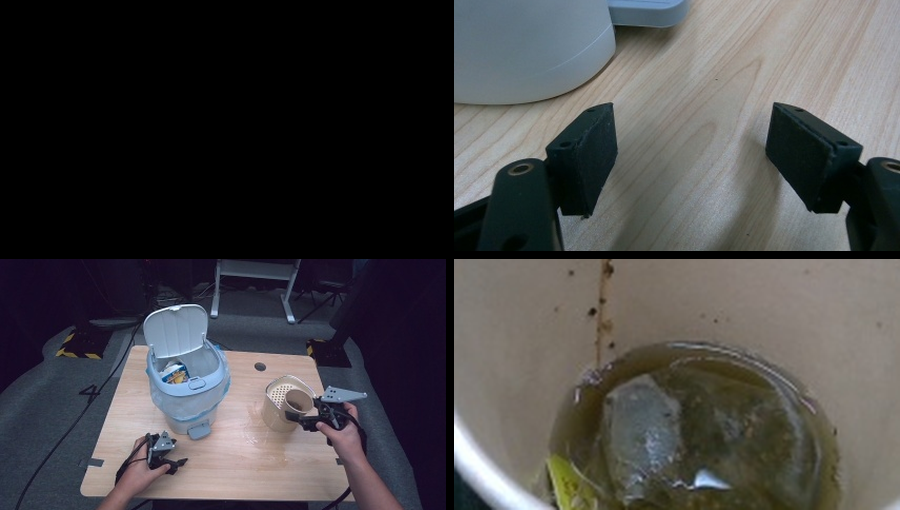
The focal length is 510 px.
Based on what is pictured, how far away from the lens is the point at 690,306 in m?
0.112

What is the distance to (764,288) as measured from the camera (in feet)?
0.334

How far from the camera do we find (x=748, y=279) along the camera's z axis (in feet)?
0.337

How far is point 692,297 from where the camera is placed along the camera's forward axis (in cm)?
11.0

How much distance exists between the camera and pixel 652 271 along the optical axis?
10.5cm
